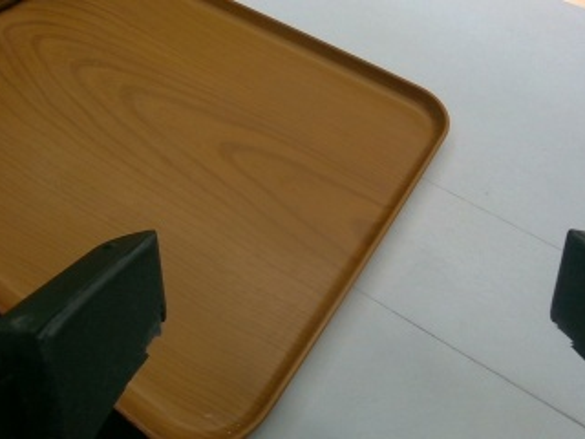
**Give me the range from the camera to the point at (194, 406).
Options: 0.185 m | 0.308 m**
0.185 m

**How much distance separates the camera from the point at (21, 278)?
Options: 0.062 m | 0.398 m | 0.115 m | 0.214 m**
0.214 m

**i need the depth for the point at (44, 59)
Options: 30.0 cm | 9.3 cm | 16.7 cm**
30.0 cm

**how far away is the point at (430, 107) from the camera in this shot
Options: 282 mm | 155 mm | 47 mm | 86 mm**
282 mm

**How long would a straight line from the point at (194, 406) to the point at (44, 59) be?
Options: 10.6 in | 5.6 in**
10.6 in

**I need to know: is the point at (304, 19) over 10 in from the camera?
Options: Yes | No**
Yes

